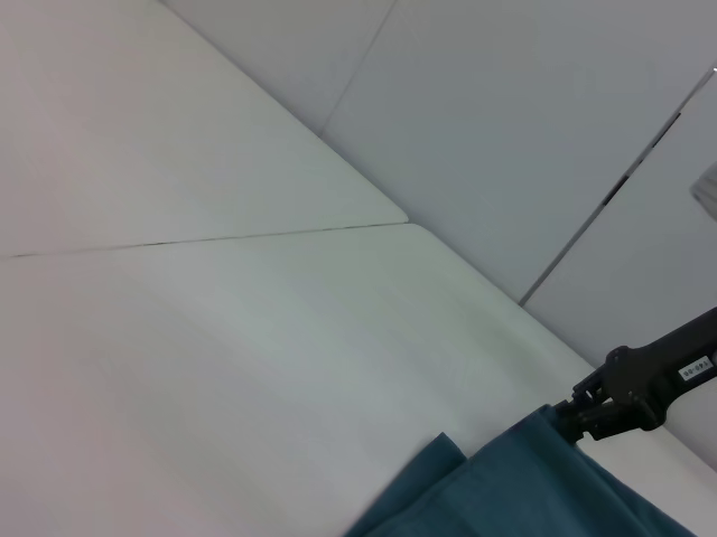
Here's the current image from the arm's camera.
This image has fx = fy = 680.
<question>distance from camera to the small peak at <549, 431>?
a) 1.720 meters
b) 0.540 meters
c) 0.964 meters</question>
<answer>b</answer>
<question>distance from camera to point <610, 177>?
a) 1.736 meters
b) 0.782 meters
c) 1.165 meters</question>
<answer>b</answer>
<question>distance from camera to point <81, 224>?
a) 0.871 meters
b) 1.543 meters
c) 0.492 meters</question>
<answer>c</answer>
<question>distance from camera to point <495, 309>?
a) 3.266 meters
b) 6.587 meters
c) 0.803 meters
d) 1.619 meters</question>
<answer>c</answer>
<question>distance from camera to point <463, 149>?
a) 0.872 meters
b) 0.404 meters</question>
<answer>a</answer>
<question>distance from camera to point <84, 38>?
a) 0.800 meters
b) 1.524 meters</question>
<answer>a</answer>
